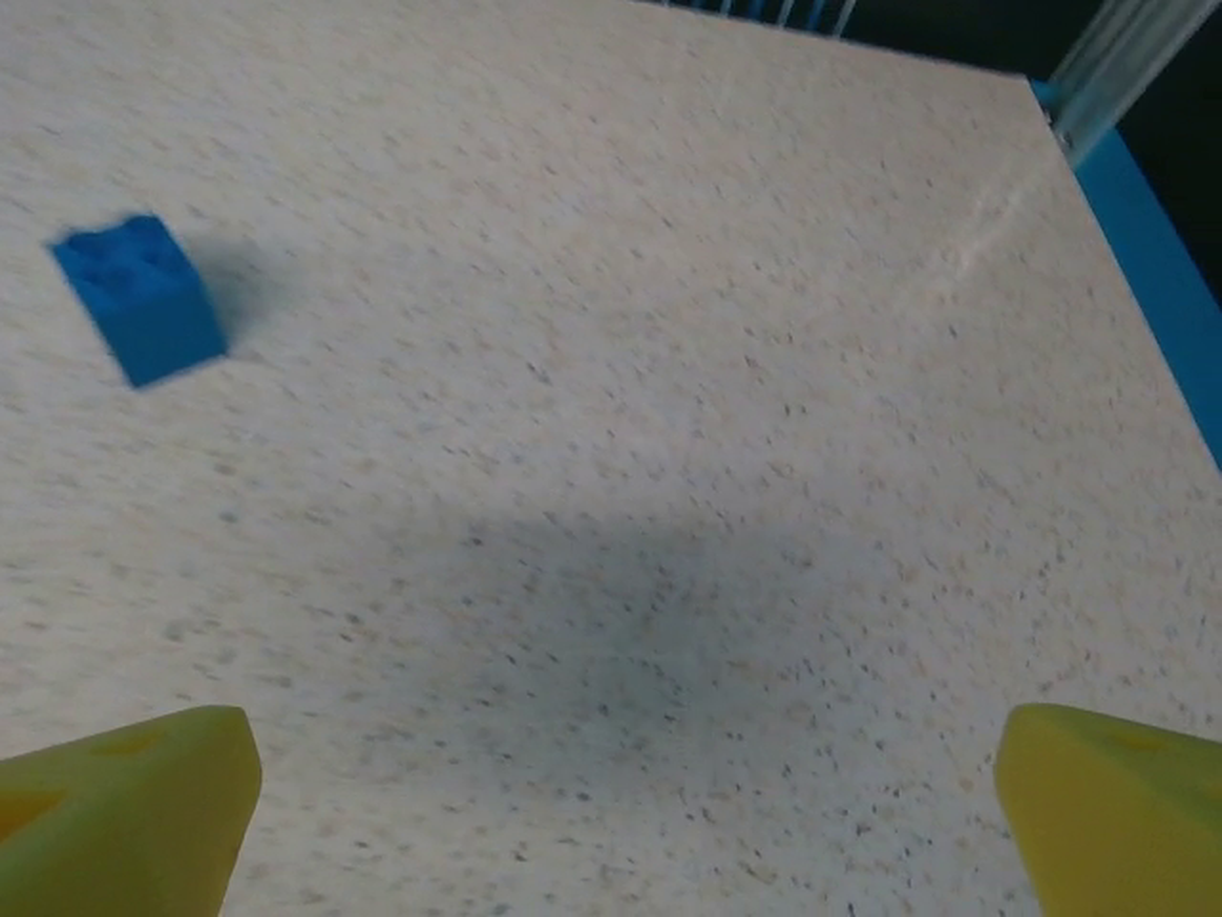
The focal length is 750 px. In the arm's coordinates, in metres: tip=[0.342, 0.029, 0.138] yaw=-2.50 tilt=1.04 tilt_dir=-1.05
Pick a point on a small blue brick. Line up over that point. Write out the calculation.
Small blue brick: at (146, 300)
Going straight down, the gripper lands at: (529, 850)
Offset right in the picture ≈ -0.123 m
Offset up in the picture ≈ 0.137 m
Picture right, in the arm's axes = (cos(yaw), sin(yaw)) = (cos(-2.50), sin(-2.50)) = (-0.801, -0.598)
Picture up, in the arm's axes = (-sin(yaw), cos(yaw)) = (0.598, -0.801)
Move = offset right · picture right + offset up · picture up = -0.123 · (-0.801, -0.598) + 0.137 · (0.598, -0.801) = (0.180, -0.036) m
Target = tip + move = (0.342, 0.029) + (0.180, -0.036) = (0.522, -0.007) m
Distance to move = √(0.180² + (-0.036)²) = 0.184 m
Lined up before moving (within 0.02 m)? 0.184 ≥ 0.02, so no
